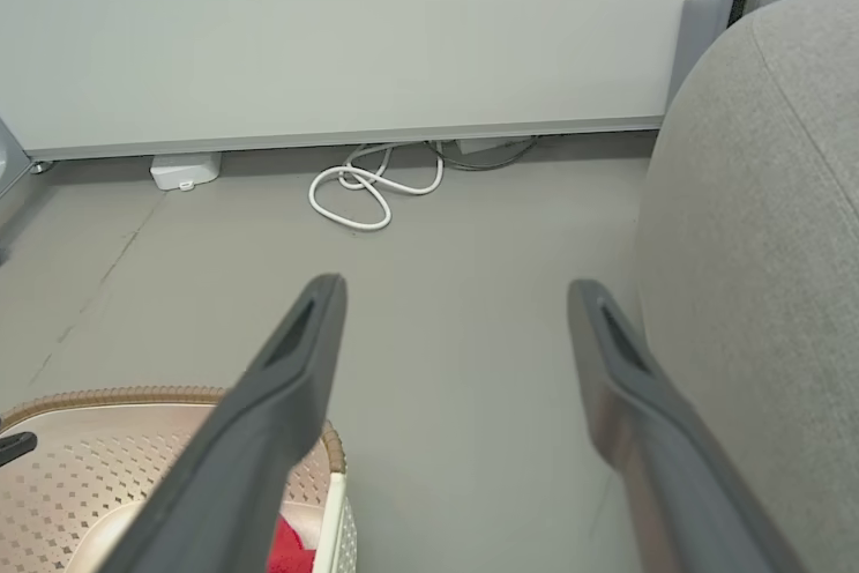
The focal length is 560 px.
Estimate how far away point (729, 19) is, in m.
0.65
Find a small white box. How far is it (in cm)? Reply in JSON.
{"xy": [177, 169], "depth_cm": 83.1}
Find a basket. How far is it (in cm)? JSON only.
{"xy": [23, 538], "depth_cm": 42.1}
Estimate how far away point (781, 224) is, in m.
0.25
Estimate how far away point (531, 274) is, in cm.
66.8
